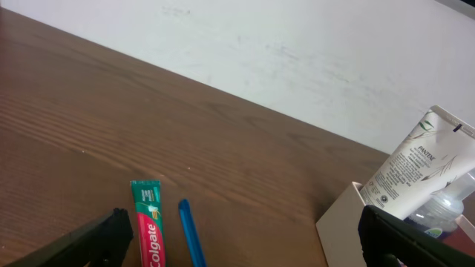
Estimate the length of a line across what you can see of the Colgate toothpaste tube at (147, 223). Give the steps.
Physical span ≈ 2.4 cm
Edges: (138, 224), (162, 222)
Apparent span = √((162 - 138)² + (224 - 222)²) = 24 px
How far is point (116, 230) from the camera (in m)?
0.09
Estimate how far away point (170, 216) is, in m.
0.28
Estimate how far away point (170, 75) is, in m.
0.58
